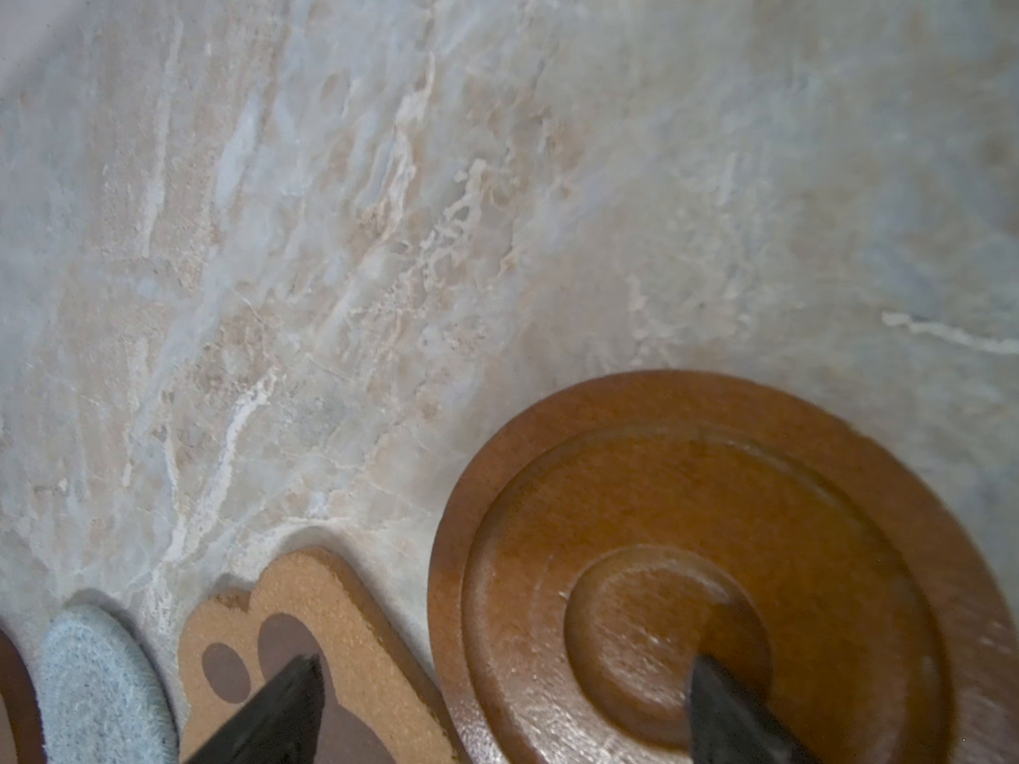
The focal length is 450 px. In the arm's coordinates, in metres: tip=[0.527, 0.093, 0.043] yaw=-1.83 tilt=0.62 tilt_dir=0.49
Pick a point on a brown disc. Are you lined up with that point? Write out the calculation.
Brown disc: pixel (675, 514)
Spot straight below the gripper: (520, 643)
Error right in the picture: about 0.035 m
Error up in the picture: about 0.033 m
Picture right, in the arm's axes = (cos(yaw), sin(yaw)) = (cos(-1.83), sin(-1.83)) = (-0.256, -0.967)
Picture up, in the arm's axes = (-sin(yaw), cos(yaw)) = (0.967, -0.256)
Move = error right * picture right + error up * picture up = 0.035 * (-0.256, -0.967) + 0.033 * (0.967, -0.256) = (0.023, -0.042) m
New position = tip + move = (0.527, 0.093) + (0.023, -0.042) = (0.550, 0.051) m
Distance to move = sqrt(0.023^2 + (-0.042)^2) = 0.048 m
Lined up (within 0.02 m)? 0.048 >= 0.02, so no
